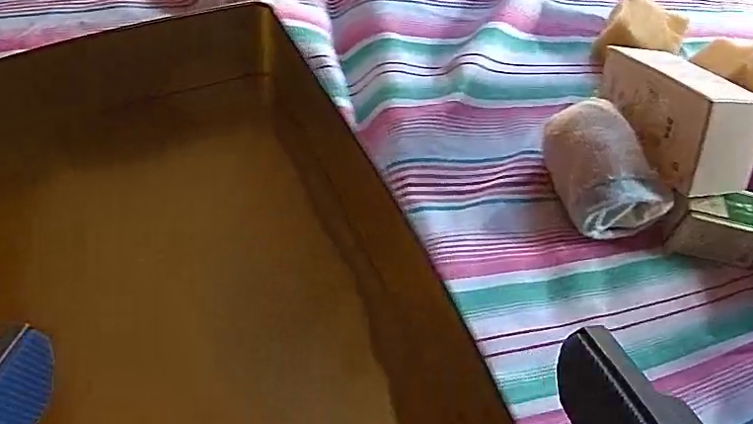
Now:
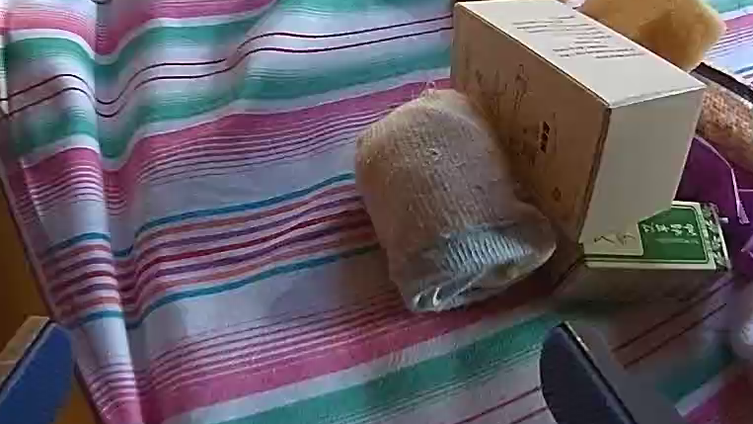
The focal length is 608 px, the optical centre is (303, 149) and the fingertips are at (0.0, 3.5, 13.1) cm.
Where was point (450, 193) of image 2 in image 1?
[612, 152]
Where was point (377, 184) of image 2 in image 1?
[562, 146]
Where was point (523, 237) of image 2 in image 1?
[655, 189]
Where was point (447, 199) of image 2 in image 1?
[610, 155]
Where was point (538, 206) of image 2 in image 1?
[662, 174]
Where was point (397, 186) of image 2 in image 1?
[578, 146]
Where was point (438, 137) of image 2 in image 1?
[604, 120]
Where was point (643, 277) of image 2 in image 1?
[726, 236]
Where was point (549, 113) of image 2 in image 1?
[672, 112]
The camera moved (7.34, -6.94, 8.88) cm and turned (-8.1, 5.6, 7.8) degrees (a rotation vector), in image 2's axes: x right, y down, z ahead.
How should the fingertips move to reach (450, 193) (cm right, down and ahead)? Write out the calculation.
Same point in image 1: (612, 152)
Lens distortion: noticeable, but triangulation still works here
Corrected for the turn = (612, 152) rotated by (8.1, -5.6, -7.8) degrees = (536, 30)
Disparity in y = 30 − 193 = -163 px
Pixels from centre = 30 − 149 = -119 px
Depth = (focal length × move down − pixels from centre × move ahead) / disparity = (608 × (-6.94) − (-119) × 8.88) / (-163) = (-4219.52 − (-1056.72)) / (-163) = -3162.8 / (-163) = 19.4 cm
Right of the camera = (x − centre x) × depth / focal length = (450 − 303) × 19.4 / 608 = 4.7 cm
Down from the camera = (y − centre y) × depth / focal length = (193 − 149) × 19.4 / 608 = 1.4 cm
From the fingertips = (right, down, depth) − fingertips = (4.7, 1.4, 19.4) − (0.0, 3.5, 13.1) = (4.7, -2.1, 6.3) cm
Between the fingers? no
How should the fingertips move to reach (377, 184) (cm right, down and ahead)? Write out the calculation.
Same point in image 1: (562, 146)
Lens distortion: noticeable, but triangulation still works here
Corrected for the turn = (562, 146) rotated by (8.1, -5.6, -7.8) degrees = (489, 31)
Disparity in y = 31 − 184 = -153 px
Pixels from centre = 31 − 149 = -118 px
Depth = (focal length × move down − pixels from centre × move ahead) / disparity = (608 × (-6.94) − (-118) × 8.88) / (-153) = (-4219.52 − (-1047.84)) / (-153) = -3171.68 / (-153) = 20.7 cm
Right of the camera = (x − centre x) × depth / focal length = (377 − 303) × 20.7 / 608 = 2.5 cm
Down from the camera = (y − centre y) × depth / focal length = (184 − 149) × 20.7 / 608 = 1.2 cm
From the fingertips = (right, down, depth) − fingertips = (2.5, 1.2, 20.7) − (0.0, 3.5, 13.1) = (2.5, -2.3, 7.6) cm
Between the fingers? no
